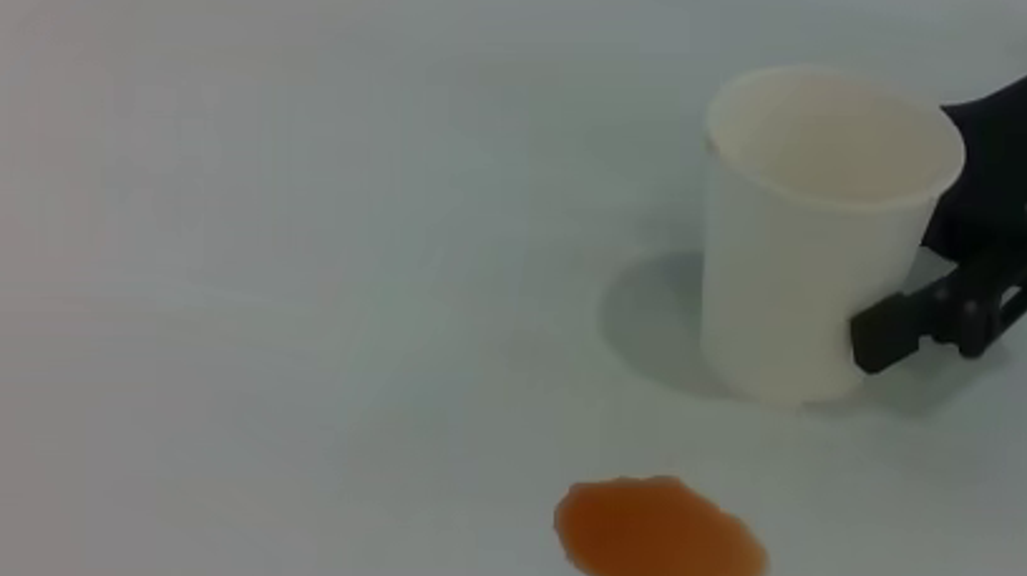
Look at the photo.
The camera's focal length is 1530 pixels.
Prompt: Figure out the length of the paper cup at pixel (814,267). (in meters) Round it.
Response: Around 0.10 m long.

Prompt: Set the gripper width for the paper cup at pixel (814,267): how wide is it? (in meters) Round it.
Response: 0.06 m wide.

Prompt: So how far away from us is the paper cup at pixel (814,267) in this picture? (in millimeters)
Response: Roughly 413 mm.

